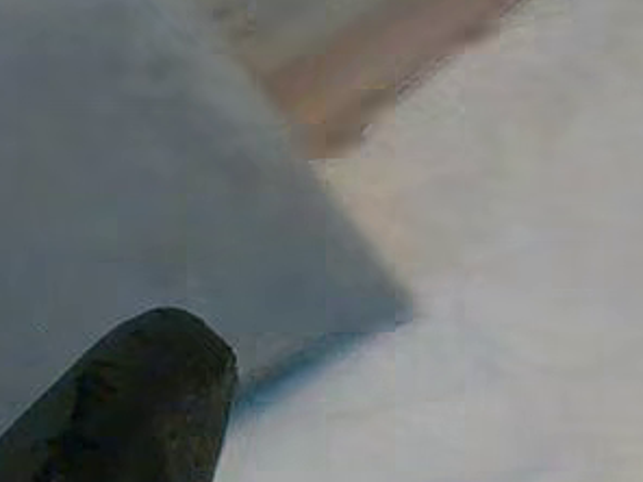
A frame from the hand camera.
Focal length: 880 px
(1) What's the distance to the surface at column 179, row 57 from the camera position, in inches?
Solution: 17.4 in
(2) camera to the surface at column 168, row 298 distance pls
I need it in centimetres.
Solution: 40.7 cm
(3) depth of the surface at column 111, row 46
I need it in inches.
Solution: 16.7 in
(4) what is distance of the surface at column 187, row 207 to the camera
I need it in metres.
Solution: 0.418 m
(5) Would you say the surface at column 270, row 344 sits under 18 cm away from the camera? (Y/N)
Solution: N
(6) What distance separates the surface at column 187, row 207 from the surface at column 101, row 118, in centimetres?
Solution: 5.3 cm
